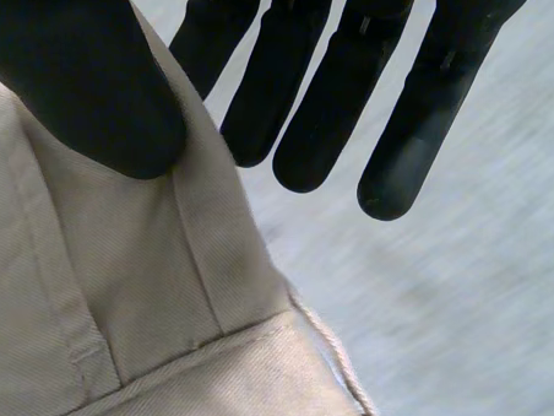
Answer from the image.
Input: Could you check if the spot at (533, 242) is closer to the camera than 40 cm? Answer yes or no.
Output: no
Input: Say the depth of the spot at (356, 300).
Output: around 63.2 cm
Input: Between the spot at (409, 46) and the spot at (421, 246), how far is it?
Output: around 24.0 cm
Input: What distance is the spot at (538, 382) from the camera at?
Output: around 58.2 cm
Input: Find the distance between the spot at (481, 128) and the camera.
Output: around 57.2 cm
Input: Can you tell if the spot at (472, 95) is more than 40 cm away from the camera? Answer yes or no.
Output: yes
